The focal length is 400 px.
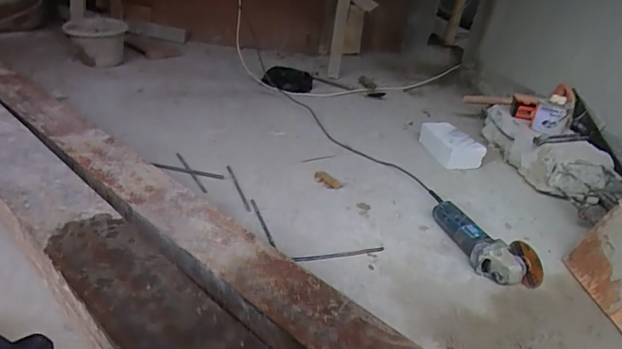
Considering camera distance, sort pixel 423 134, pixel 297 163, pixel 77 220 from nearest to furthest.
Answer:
pixel 77 220 < pixel 297 163 < pixel 423 134

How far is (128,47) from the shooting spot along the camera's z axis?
1682 millimetres

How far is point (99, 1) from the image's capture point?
1.864 metres

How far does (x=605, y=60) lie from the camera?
1.334 m

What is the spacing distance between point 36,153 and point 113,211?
9.78 inches

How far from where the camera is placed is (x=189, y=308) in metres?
0.514

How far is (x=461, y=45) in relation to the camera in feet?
8.740

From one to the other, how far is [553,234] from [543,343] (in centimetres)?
35.5

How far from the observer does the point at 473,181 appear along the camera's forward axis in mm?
1179

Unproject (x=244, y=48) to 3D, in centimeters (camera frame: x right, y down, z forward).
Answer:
(-33.2, -63.0, 199.3)

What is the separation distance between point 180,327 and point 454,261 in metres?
0.600

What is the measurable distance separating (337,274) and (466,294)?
0.849 feet

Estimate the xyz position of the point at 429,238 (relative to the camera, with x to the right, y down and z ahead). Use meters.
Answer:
(0.272, 0.147, 0.923)

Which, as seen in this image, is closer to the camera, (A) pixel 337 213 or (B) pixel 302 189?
(A) pixel 337 213

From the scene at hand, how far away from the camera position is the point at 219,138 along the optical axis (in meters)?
1.246

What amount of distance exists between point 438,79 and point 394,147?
2.791 feet

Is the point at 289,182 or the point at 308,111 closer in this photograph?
the point at 289,182

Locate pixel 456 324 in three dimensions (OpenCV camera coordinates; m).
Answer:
(0.259, 0.267, 0.713)

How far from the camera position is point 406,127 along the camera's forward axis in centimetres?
146.1

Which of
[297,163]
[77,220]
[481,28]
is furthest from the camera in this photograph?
[481,28]

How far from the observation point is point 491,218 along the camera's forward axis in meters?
1.036

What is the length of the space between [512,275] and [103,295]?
28.36 inches

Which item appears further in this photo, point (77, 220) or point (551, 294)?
point (551, 294)
